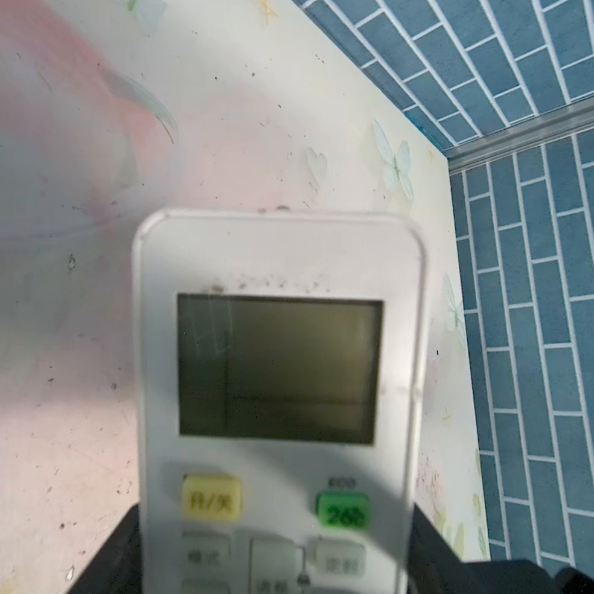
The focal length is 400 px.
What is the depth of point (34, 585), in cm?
17.6
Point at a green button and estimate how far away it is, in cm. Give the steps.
Location: (342, 510)
Endpoints: (316, 509), (370, 512)
Size in the image = √((370 − 316)² + (512 − 509)²) = 54 px
True size ≈ 1.1 cm
Distance from the camera = focal length × true size / size in the image = 400 × 1.1 / 54 = 8.1 cm
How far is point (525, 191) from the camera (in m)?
0.68
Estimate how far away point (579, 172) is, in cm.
62.5
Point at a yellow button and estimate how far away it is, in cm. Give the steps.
Location: (209, 495)
Endpoints: (181, 496), (241, 499)
Size in the image = √((241 − 181)² + (499 − 496)²) = 60 px
True size ≈ 1.2 cm
Distance from the camera = focal length × true size / size in the image = 400 × 1.2 / 60 = 8.0 cm
